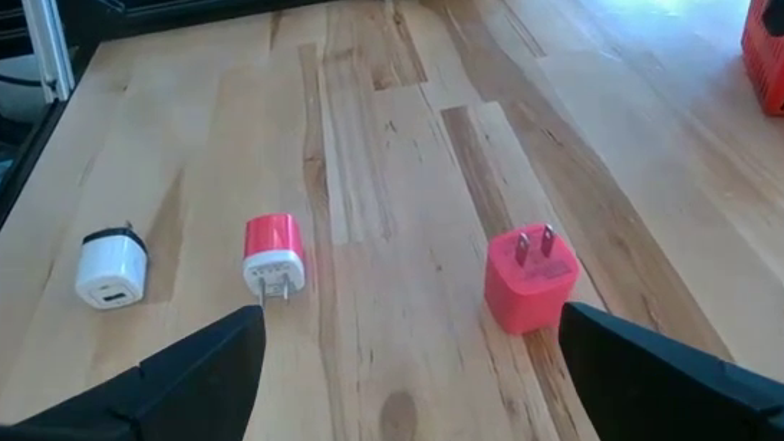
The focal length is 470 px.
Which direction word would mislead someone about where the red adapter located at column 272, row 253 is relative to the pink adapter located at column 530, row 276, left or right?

right

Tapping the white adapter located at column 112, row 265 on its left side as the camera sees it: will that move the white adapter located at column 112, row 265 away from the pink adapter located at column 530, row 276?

no

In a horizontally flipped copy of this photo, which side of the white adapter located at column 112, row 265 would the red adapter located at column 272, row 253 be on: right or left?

left

